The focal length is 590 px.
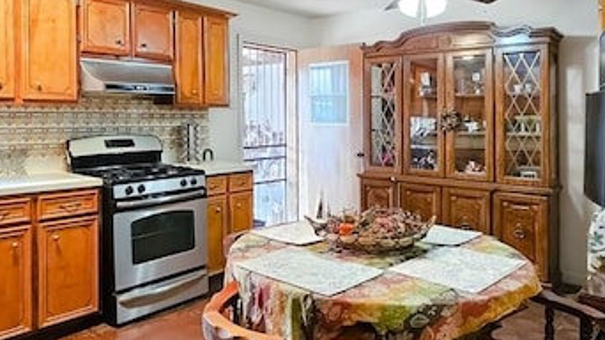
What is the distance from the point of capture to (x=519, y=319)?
396 centimetres

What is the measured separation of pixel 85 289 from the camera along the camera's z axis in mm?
3632

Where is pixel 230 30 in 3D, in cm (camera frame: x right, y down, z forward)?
(-66, -125, 548)

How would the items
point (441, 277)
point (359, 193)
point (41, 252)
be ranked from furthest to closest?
point (359, 193) → point (41, 252) → point (441, 277)

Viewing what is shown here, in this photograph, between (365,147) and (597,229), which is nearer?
(597,229)

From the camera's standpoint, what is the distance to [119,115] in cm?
451

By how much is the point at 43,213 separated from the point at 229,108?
2384mm

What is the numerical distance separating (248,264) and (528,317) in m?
2.65

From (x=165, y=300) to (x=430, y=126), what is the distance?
2.59 m

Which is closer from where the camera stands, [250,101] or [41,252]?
[41,252]

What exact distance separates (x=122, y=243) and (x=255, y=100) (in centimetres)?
270

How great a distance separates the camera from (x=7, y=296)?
322 cm

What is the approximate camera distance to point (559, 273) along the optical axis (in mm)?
4747

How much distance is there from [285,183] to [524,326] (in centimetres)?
310

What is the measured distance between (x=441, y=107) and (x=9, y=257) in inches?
133

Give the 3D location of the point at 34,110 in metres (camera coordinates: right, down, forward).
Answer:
(-1.81, -0.40, 3.94)

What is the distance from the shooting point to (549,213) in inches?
174

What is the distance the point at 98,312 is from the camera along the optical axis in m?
3.73

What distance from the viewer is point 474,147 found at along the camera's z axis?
4867 mm

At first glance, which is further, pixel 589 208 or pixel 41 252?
pixel 589 208

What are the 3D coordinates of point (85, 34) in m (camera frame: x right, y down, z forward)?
(-1.42, -0.88, 3.88)

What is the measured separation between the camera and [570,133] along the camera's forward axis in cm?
470

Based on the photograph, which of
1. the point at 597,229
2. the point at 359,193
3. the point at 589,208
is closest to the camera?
the point at 597,229
